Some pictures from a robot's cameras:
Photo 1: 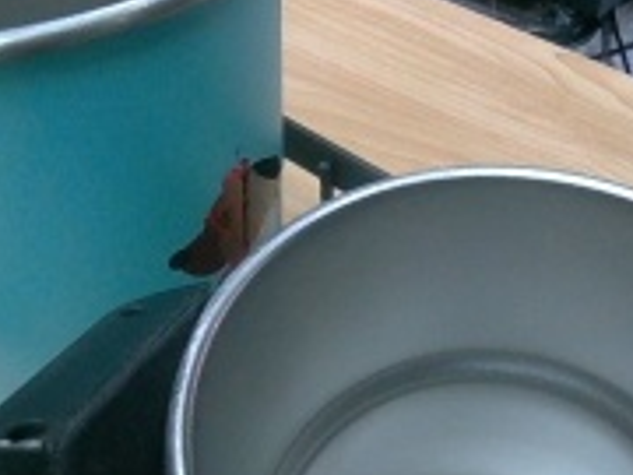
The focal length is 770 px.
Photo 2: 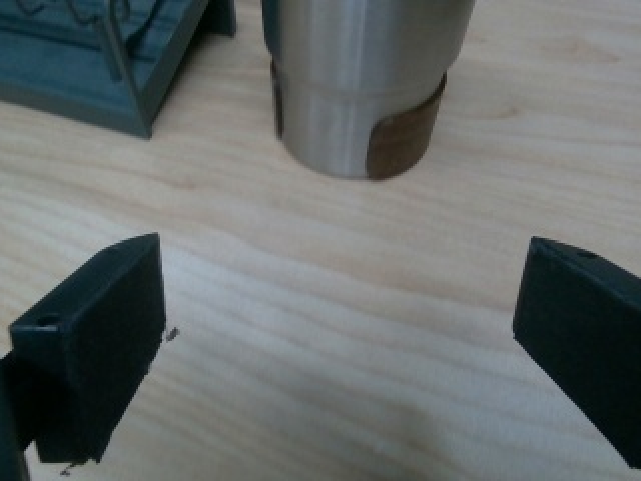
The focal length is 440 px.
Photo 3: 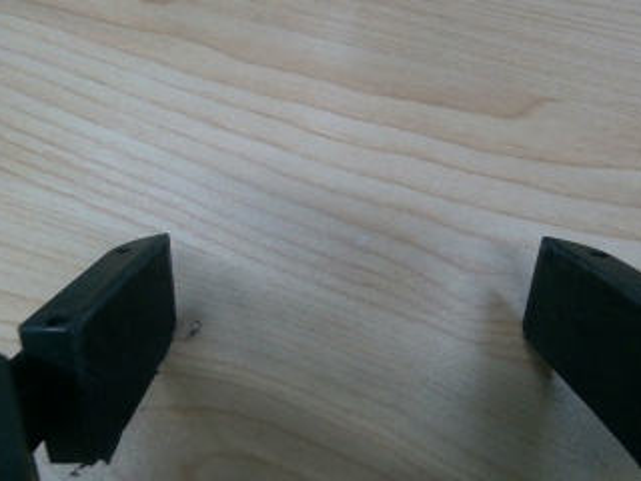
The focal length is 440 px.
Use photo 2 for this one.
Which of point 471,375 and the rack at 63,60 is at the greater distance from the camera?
the rack at 63,60
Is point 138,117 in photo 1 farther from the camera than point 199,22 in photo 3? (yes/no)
no
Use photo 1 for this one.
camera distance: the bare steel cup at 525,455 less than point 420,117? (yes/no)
yes
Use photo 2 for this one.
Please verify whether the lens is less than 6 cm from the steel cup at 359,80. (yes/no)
no
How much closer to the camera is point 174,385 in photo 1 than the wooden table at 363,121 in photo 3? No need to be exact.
5 cm
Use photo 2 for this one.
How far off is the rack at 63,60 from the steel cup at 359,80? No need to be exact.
around 15 cm
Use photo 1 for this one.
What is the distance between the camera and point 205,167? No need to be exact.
around 11 cm
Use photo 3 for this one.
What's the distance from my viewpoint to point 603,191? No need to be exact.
around 12 cm
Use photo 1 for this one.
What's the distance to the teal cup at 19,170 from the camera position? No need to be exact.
around 10 cm
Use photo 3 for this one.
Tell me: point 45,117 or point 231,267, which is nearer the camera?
point 231,267
